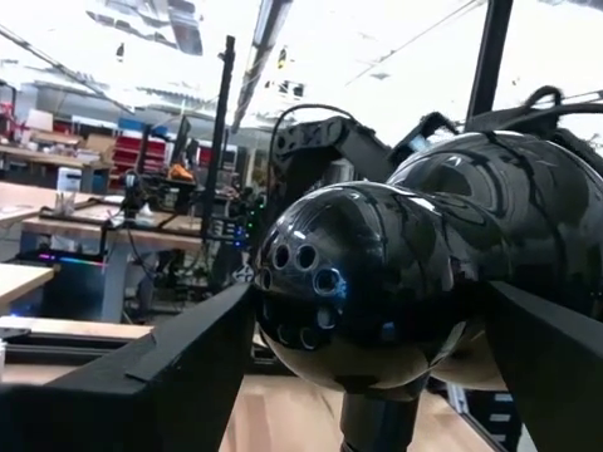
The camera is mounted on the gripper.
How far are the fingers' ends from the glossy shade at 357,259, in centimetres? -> around 2.2 cm
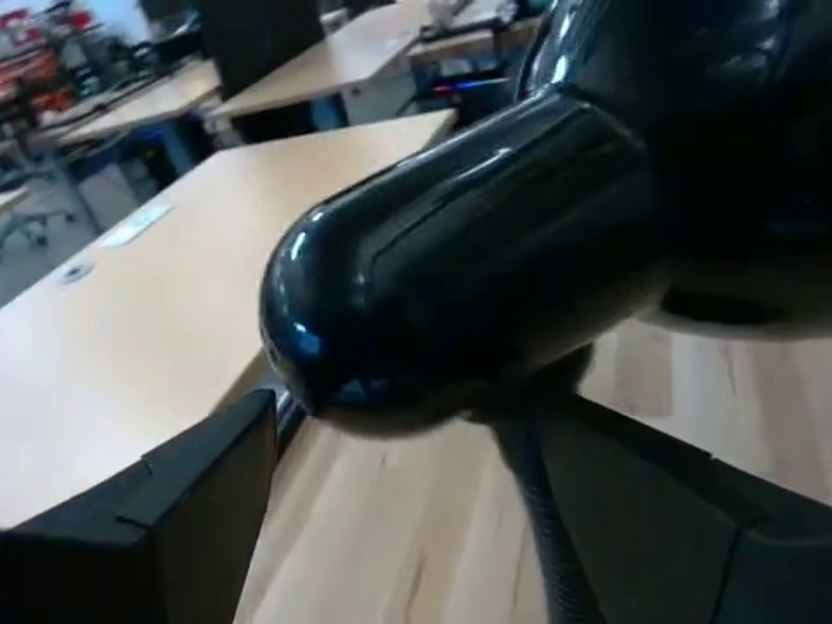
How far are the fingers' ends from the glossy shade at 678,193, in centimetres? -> around 6.1 cm
